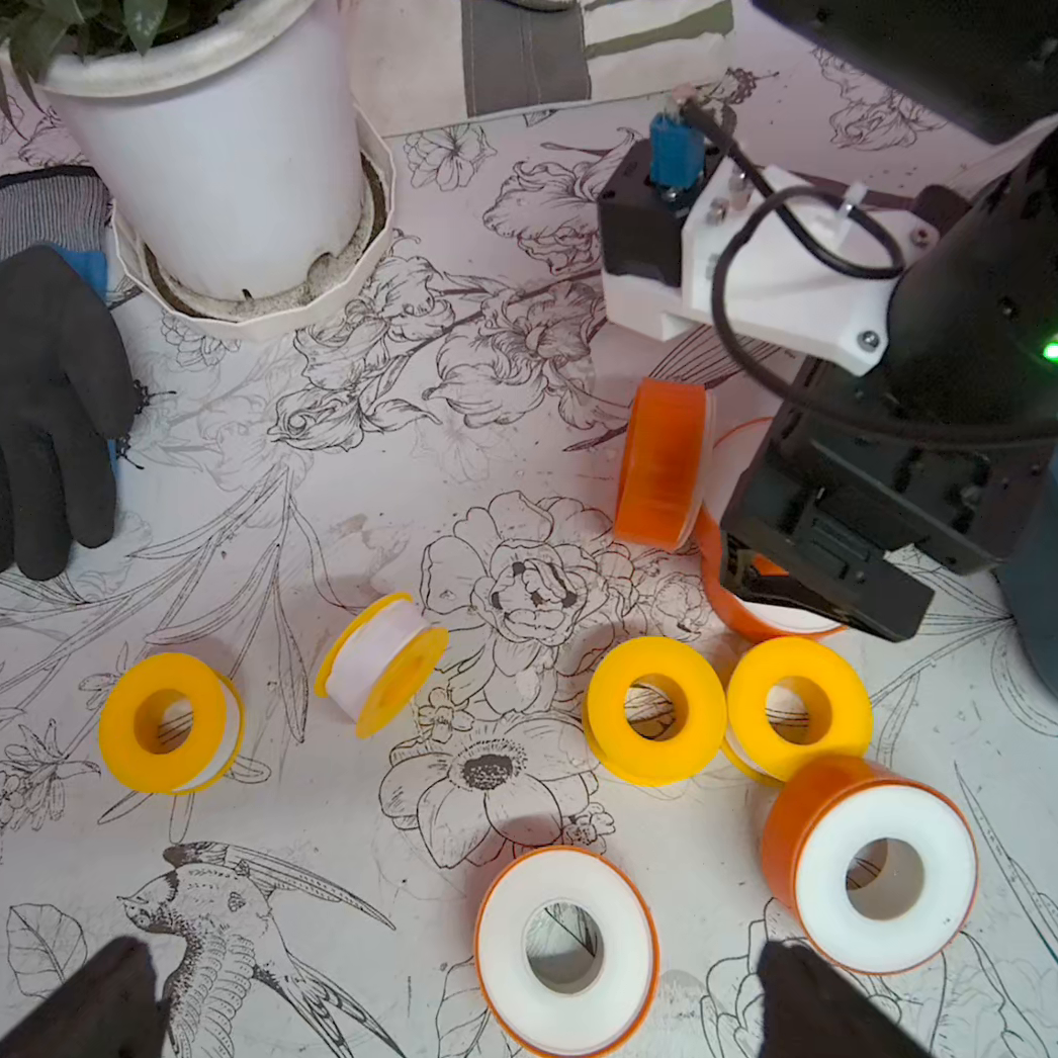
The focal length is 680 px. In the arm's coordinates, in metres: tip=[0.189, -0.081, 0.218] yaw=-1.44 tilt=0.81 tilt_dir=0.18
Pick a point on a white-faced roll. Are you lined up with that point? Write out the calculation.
White-faced roll: pixel (505, 948)
Where the gripper would land, going straight down: (485, 897)
Error right in the picture ≈ 0.008 m
Error up in the picture ≈ -0.017 m
Picture right, in the arm's axes = (cos(yaw), sin(yaw)) = (cos(-1.44), sin(-1.44)) = (0.130, -0.991)
Picture up, in the arm's axes = (-sin(yaw), cos(yaw)) = (0.991, 0.130)
Move = error right × picture right + error up × picture up = 0.008 × (0.130, -0.991) + (-0.017) × (0.991, 0.130) = (-0.016, -0.010) m
Goal = tip + move = (0.189, -0.081) + (-0.016, -0.010) = (0.173, -0.091) m
Length of the move = √((-0.016)² + (-0.010)²) = 0.019 m
Lined up (within 0.02 m)? 0.019 < 0.02, so yes
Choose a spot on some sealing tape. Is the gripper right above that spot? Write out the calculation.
Sealing tape: pixel (606, 715)
Where the gripper would land, going straight down: (485, 897)
Error right in the picture ≈ 0.052 m
Error up in the picture ≈ 0.069 m
Picture right, in the arm's axes = (cos(yaw), sin(yaw)) = (cos(-1.44), sin(-1.44)) = (0.130, -0.991)
Picture up, in the arm's axes = (-sin(yaw), cos(yaw)) = (0.991, 0.130)
Move = error right × picture right + error up × picture up = 0.052 × (0.130, -0.991) + 0.069 × (0.991, 0.130) = (0.075, -0.043) m
Goal = tip + move = (0.189, -0.081) + (0.075, -0.043) = (0.264, -0.124) m
Length of the move = √(0.075² + (-0.043)²) = 0.086 m
Lined up (within 0.02 m)? 0.086 ≥ 0.02, so no
